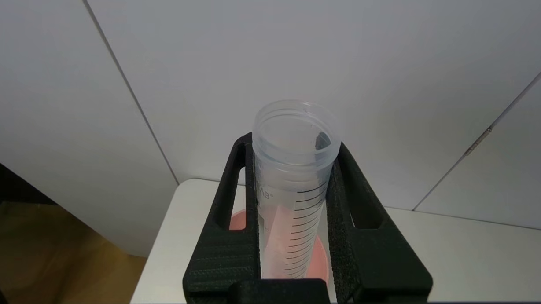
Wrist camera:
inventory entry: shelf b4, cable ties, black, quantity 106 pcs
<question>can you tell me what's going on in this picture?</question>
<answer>a black gripper is holding a clear, open plastic tube with dark markings above a white surface, with something pinkish behind it and pale panels in the background.</answer>
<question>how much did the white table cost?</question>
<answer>can't tell from the photo</answer>
<question>What's the range from the camera to point (117, 10)? A rough figure will do. Tell me briefly.</question>
<answer>Close to 250 millimeters.</answer>
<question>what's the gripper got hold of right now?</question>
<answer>a clear plastic tube with markings</answer>
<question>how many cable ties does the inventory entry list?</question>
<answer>it lists 106 pcs.</answer>
